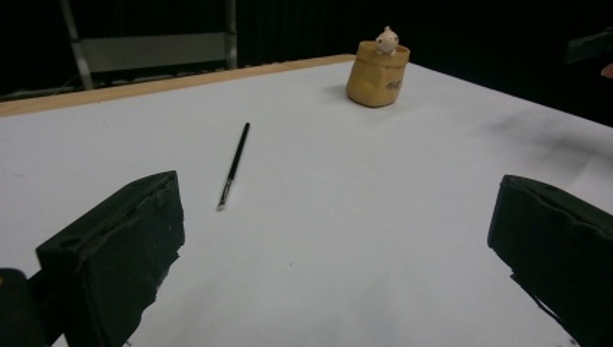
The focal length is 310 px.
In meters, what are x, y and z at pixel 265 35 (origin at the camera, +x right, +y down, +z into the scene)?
(-0.239, -0.828, 1.880)

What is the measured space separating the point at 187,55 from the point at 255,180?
5.581ft

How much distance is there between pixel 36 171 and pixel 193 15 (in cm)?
177.7

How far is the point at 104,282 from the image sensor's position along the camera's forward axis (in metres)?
0.058

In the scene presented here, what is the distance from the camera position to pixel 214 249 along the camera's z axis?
20.7 cm

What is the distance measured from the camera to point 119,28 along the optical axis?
156.1cm

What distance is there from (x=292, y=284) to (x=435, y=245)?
0.381ft

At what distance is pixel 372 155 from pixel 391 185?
5.3cm

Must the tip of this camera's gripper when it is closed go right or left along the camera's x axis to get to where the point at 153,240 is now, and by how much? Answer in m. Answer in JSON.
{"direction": "left", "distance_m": 0.046}

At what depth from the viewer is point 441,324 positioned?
7.17 inches

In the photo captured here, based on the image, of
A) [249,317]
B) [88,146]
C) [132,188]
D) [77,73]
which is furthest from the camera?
[77,73]

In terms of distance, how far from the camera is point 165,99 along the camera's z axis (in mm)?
398

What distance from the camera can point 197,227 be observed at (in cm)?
22.2

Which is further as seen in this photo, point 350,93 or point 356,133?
point 350,93

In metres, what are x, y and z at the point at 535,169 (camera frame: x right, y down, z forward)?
(0.264, -0.003, 0.356)

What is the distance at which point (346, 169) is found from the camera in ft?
1.009

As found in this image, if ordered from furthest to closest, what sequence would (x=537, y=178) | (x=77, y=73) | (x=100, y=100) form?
(x=77, y=73) > (x=100, y=100) > (x=537, y=178)

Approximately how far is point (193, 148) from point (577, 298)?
0.981 ft

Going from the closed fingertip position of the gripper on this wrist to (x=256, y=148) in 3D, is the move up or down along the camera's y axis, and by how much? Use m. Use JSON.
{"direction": "up", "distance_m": 0.032}

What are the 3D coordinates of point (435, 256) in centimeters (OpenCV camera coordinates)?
(9.5, 6.1, 22.6)

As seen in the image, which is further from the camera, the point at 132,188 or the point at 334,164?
the point at 334,164

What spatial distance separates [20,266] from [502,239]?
0.787 feet

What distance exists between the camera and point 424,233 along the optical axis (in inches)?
9.65

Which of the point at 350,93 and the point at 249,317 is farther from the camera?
the point at 350,93

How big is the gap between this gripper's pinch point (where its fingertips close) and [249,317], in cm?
10.2

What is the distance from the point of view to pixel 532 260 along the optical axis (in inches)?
2.93

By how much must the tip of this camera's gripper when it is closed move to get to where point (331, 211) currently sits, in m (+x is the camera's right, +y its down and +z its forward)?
(0.011, 0.025, 0.141)
